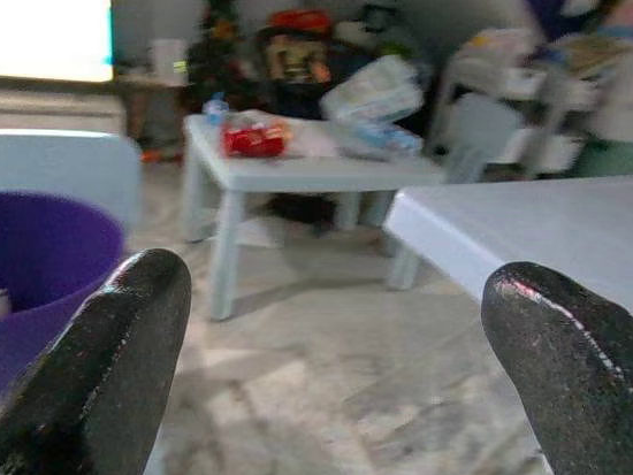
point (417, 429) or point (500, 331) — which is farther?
point (417, 429)

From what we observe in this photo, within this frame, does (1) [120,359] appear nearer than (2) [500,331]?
Yes

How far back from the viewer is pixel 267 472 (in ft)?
3.127

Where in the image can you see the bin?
[15,250]

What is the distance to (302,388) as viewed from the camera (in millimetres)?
1160

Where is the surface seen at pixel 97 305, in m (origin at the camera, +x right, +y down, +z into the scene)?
(-0.034, 0.010, 0.071)

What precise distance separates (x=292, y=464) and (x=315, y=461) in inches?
1.95

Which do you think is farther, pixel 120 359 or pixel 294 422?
pixel 294 422

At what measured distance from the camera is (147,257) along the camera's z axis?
0.306 ft

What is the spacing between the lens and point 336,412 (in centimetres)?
111.3

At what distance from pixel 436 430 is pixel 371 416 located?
0.160 meters

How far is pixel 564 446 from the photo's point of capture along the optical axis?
76 mm

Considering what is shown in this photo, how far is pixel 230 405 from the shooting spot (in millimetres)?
1082

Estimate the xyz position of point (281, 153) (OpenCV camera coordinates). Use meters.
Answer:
(-0.095, -0.227, 1.260)

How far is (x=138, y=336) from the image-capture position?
0.069m

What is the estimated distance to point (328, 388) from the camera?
1173 millimetres

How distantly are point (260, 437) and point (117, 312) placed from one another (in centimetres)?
104.8

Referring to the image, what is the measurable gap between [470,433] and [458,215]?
87.1 centimetres
